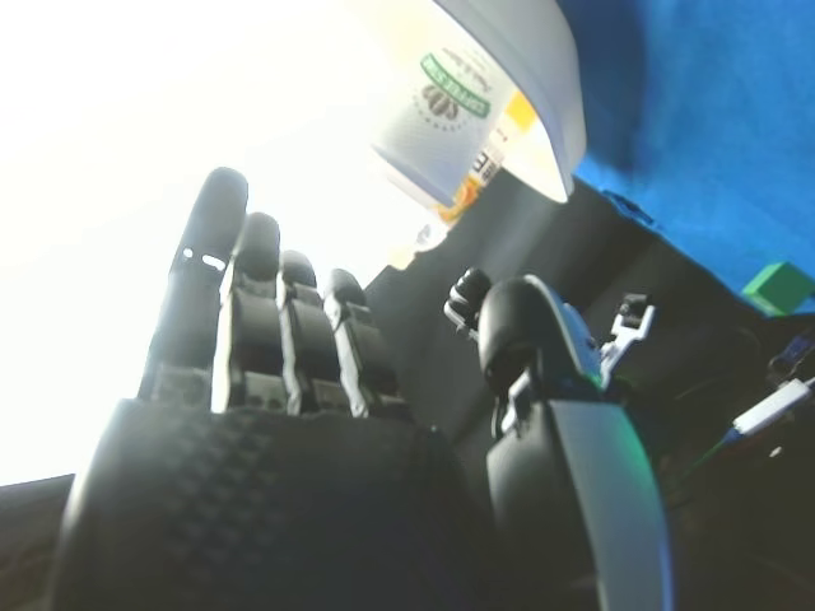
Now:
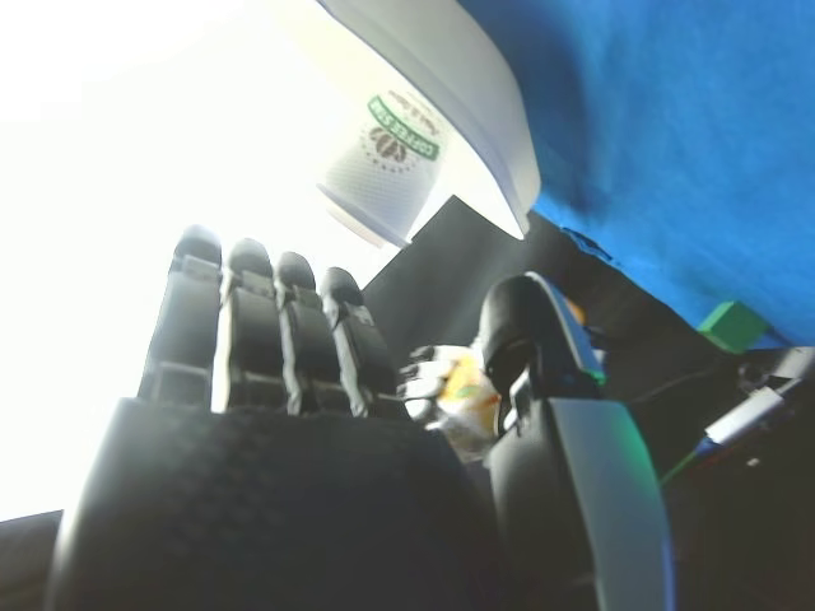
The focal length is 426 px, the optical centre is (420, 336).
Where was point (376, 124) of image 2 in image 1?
[429, 82]
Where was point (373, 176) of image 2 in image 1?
[426, 134]
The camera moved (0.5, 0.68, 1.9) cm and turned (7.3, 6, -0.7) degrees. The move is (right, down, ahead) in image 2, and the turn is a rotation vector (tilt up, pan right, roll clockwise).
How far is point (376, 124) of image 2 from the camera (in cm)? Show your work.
Match in image 1: (429, 82)
Lens distortion: small
Corrected for the turn = (429, 82) rotated by (-7.3, -6, 0.7) degrees = (388, 150)
Shift in y = 150 - 124 = 26 px
Pixels from centre = 150 - 336 = -186 px
Depth = (focal length * move down - pixels from centre * move ahead) / shift = (426 * 0.68 - (-186) * 1.9) / 26 = (289.68 - (-353.4)) / 26 = 643.08 / 26 = 24.7 cm
